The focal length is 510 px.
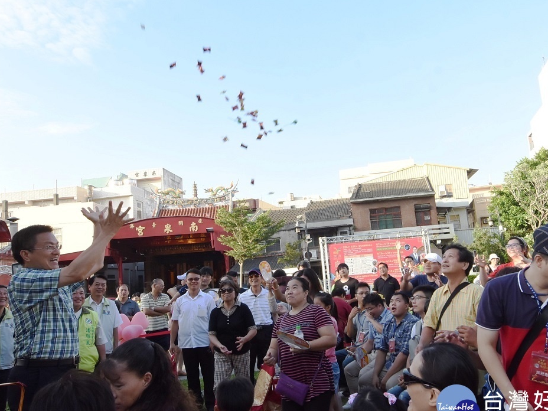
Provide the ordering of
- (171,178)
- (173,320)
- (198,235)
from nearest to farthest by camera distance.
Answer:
(173,320) → (198,235) → (171,178)

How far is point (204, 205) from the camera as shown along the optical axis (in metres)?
28.4

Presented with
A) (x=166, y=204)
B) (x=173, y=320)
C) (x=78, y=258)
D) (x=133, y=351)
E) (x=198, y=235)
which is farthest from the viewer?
(x=166, y=204)

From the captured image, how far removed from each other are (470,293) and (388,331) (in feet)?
5.73

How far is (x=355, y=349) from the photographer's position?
21.8ft

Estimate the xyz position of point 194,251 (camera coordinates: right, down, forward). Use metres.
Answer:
(-3.89, 2.24, 25.07)

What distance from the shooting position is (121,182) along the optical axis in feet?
164

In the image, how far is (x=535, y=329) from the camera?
8.24ft

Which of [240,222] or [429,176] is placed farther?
[429,176]

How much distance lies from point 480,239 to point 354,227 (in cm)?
795

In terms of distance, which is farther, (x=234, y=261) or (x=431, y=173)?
(x=431, y=173)

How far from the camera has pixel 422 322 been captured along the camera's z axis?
4.73 metres

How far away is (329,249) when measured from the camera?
2436 centimetres

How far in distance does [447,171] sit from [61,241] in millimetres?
28274

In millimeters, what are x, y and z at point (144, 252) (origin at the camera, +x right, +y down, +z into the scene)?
(-6577, 2381, 25895)

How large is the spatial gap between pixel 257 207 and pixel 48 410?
38985 mm

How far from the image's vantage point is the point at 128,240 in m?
23.2

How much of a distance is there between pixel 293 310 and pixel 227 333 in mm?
2250

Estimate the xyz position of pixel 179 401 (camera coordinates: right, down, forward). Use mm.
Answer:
(-431, 897, 2342)

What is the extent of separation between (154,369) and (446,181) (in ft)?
131

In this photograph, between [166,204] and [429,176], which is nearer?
[166,204]

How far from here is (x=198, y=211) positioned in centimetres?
2786

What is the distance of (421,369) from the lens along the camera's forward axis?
2.04 meters
